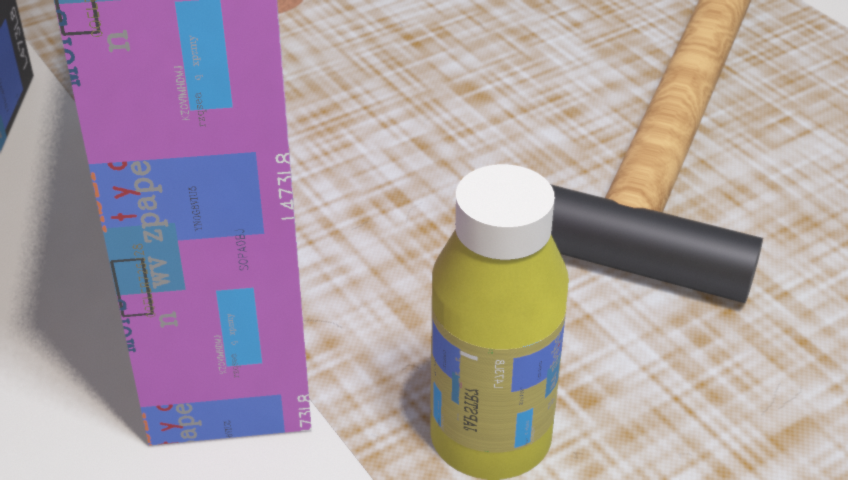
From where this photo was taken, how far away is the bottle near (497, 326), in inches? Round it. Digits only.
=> 16
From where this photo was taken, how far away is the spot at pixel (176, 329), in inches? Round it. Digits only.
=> 17
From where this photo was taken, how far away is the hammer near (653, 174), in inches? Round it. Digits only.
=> 21
